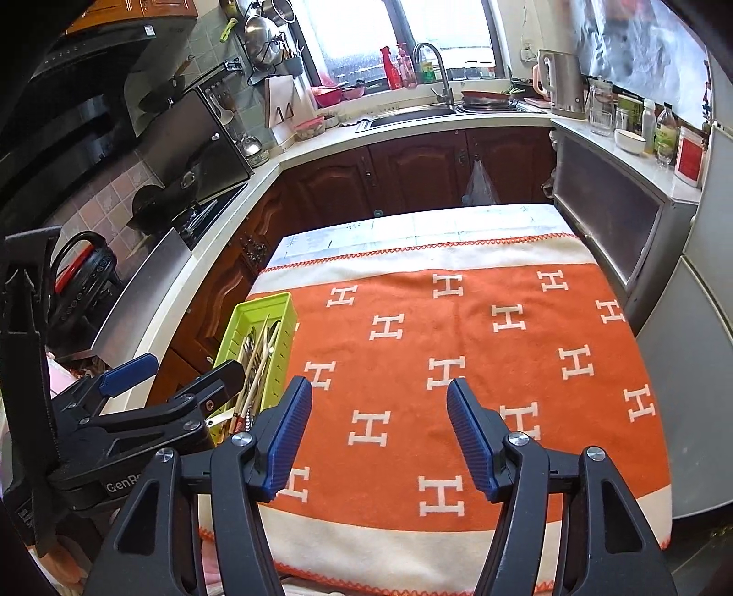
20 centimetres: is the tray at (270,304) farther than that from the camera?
Yep
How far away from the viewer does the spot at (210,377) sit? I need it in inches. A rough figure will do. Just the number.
5
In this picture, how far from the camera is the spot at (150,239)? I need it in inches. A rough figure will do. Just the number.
30
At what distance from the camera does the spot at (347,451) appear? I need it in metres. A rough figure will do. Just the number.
0.30
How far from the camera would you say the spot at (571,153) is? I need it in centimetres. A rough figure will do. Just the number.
69
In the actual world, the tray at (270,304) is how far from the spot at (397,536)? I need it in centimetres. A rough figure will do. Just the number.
40
